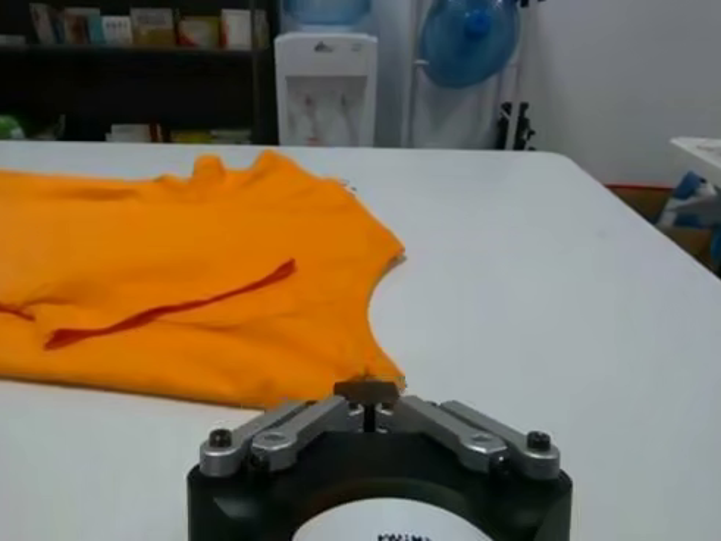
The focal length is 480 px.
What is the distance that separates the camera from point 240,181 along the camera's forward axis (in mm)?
504

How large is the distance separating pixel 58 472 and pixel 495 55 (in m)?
1.40

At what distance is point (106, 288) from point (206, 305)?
7.0cm

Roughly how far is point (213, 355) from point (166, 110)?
1.79m

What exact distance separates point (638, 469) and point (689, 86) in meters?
2.02

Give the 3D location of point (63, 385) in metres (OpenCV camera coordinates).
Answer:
(-0.151, 0.059, 0.236)

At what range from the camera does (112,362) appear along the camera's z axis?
24.1 centimetres

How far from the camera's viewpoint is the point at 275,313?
0.952 ft

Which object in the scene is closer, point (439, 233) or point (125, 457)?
point (125, 457)

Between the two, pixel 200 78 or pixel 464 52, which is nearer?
pixel 464 52

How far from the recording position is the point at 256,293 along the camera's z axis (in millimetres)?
312

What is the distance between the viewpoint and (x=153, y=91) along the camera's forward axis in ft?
5.75

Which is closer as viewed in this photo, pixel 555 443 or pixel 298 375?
pixel 555 443

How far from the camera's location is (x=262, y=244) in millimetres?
375

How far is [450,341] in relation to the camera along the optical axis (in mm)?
278

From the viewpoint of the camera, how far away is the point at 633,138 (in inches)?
72.62

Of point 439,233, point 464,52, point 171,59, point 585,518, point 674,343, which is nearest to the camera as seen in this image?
point 585,518

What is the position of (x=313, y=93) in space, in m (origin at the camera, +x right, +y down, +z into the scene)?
(-0.142, -0.526, 1.427)

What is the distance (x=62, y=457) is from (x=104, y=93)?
6.292 feet

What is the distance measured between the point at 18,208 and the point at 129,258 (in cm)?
18.2

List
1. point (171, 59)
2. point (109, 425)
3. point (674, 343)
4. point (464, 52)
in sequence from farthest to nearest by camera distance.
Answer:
point (171, 59)
point (464, 52)
point (674, 343)
point (109, 425)

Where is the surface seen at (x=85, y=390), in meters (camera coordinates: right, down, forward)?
(-0.138, 0.060, 0.234)

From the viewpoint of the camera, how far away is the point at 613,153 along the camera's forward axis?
73.59 inches
